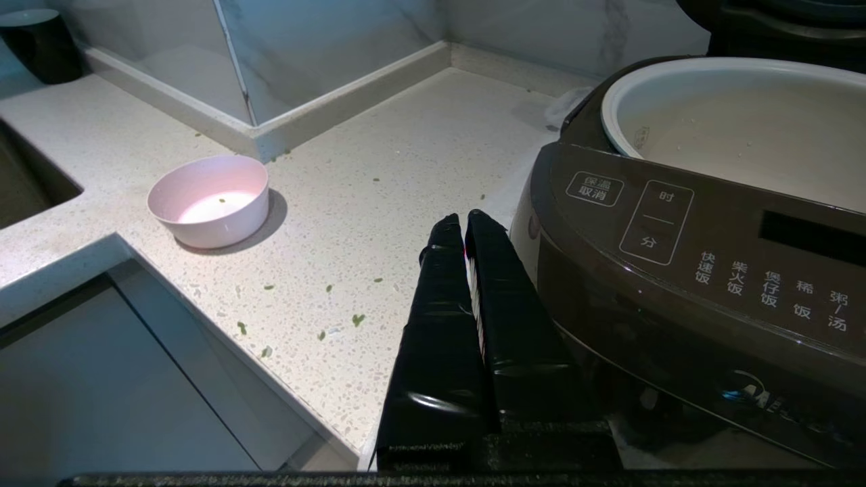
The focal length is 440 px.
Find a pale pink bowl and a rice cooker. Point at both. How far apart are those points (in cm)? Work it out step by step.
Pale pink bowl: at (208, 197), depth ≈ 51.0 cm
Rice cooker: at (699, 151), depth ≈ 39.2 cm
Offset in the image plane ≈ 50.2 cm
Depth offset = 51.0 - 39.2 = 11.8 cm
Straight-line distance = sqrt(offset in the image plane^2 + depth offset^2) = sqrt(50.2^2 + 11.8^2) = 51.6 cm
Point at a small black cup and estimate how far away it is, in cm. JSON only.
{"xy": [34, 32], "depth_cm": 67.7}
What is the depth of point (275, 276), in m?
0.43
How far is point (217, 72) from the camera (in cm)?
52.7
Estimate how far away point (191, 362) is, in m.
0.66
